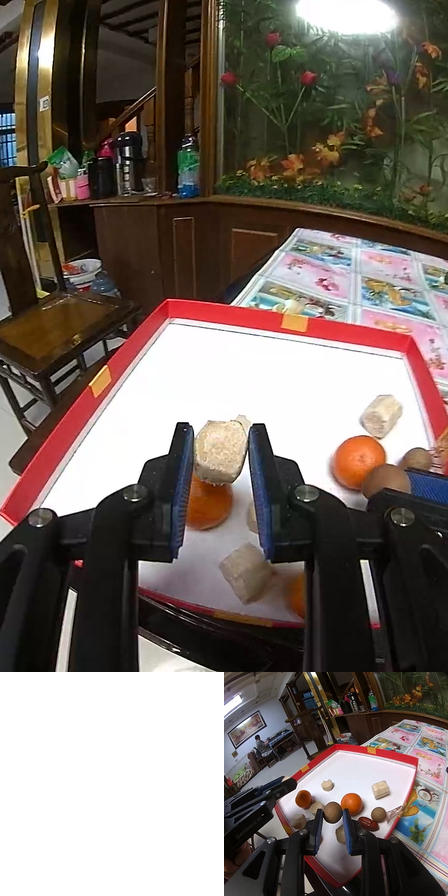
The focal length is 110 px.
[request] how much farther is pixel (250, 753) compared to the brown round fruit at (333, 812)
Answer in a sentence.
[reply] Compared with the brown round fruit at (333, 812), pixel (250, 753) is farther from the lens by 9.0 feet.
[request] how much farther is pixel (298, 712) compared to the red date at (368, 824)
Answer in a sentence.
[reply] Compared with the red date at (368, 824), pixel (298, 712) is farther from the lens by 8.9 feet.
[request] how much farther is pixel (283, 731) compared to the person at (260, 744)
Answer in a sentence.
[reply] Compared with the person at (260, 744), pixel (283, 731) is farther from the lens by 1.7 feet.
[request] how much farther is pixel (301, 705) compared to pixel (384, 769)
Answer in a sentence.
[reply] Compared with pixel (384, 769), pixel (301, 705) is farther from the lens by 8.1 feet.
